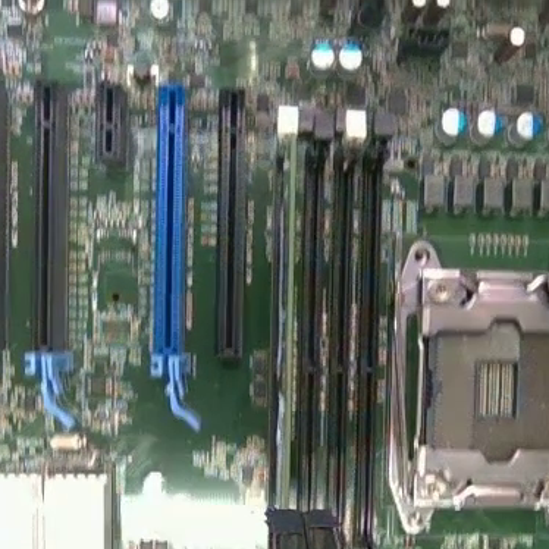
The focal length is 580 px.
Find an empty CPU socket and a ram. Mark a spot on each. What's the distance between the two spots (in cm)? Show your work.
Empty CPU socket: at (495, 386), depth ≈ 20.5 cm
Ram: at (281, 326), depth ≈ 20.3 cm
Difference in the image plane ≈ 7.9 cm
Depth difference = 20.5 - 20.3 = 0.2 cm
Straight-line distance = √(difference in the image plane² + depth difference²) = √(7.9² + 0.2²) = 7.9 cm
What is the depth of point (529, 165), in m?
0.206
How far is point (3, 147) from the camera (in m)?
0.195
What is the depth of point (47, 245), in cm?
19.7
